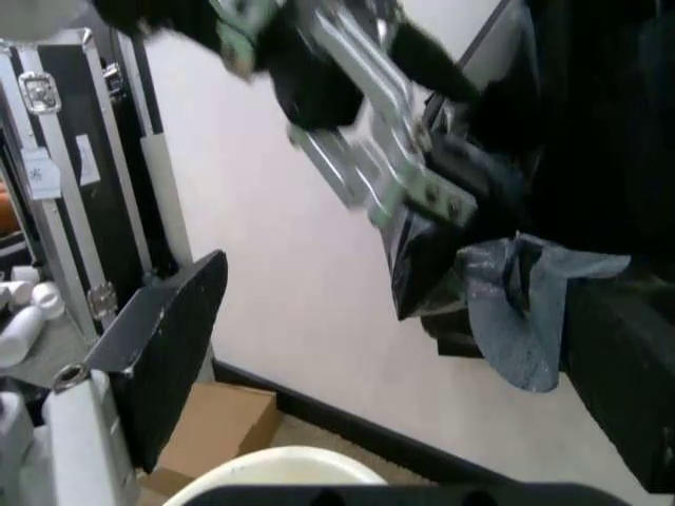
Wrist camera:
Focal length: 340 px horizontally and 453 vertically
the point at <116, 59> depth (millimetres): 1282
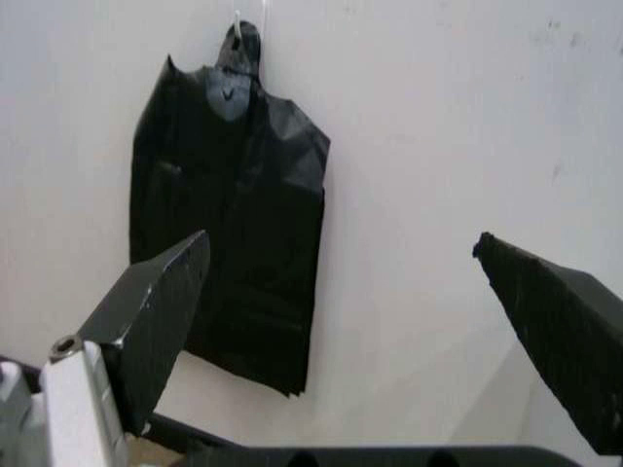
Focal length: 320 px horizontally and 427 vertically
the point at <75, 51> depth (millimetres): 526
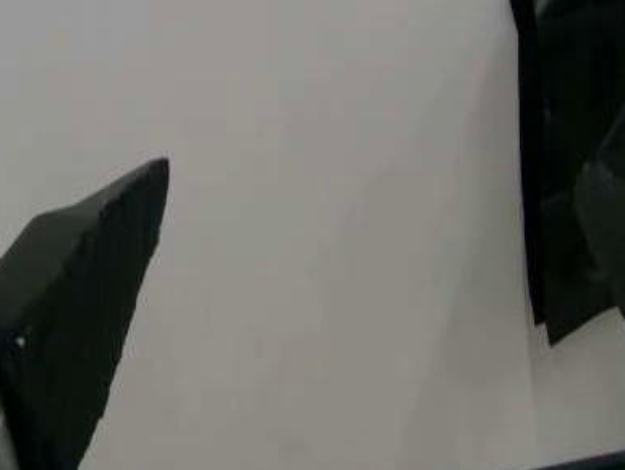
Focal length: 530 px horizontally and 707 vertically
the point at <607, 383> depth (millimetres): 579
